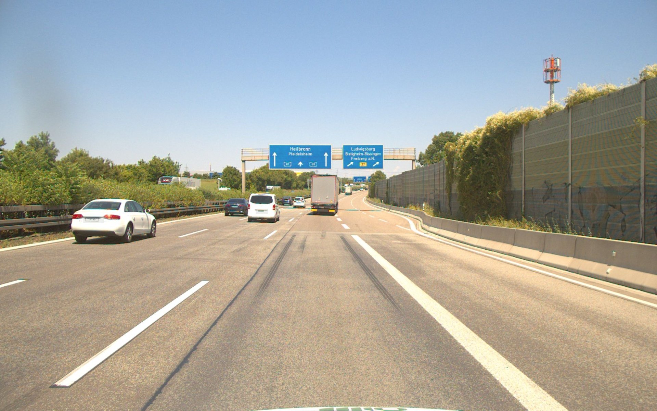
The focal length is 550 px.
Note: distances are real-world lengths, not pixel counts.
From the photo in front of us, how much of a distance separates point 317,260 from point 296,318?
293 inches

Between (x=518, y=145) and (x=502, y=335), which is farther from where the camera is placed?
(x=518, y=145)

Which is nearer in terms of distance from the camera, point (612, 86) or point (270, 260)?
point (270, 260)

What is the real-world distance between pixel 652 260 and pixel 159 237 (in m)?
17.5

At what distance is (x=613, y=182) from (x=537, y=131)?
557 cm

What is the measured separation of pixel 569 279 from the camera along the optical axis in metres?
11.7

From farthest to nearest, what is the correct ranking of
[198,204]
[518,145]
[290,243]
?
[198,204]
[518,145]
[290,243]

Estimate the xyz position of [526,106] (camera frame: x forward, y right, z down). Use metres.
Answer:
(22.98, 8.00, -3.78)

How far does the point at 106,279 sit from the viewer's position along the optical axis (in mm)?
10771

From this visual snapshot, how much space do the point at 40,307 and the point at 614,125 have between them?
14.8m

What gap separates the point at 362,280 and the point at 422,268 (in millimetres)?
2883

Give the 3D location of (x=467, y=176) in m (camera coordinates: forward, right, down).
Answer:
(26.94, 6.50, -1.18)

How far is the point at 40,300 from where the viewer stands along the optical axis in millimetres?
8433

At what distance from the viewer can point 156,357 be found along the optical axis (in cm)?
549

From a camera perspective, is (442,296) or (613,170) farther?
(613,170)

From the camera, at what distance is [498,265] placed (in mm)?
14164

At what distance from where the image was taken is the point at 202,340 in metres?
6.14

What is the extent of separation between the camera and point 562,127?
18836 mm

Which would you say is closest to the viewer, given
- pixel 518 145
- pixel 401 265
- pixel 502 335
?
pixel 502 335

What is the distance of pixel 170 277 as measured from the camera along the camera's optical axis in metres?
11.2

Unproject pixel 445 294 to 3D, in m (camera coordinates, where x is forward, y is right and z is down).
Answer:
(9.47, 1.92, 1.51)

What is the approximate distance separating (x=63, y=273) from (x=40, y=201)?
9.96 meters

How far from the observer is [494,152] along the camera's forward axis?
82.8 feet
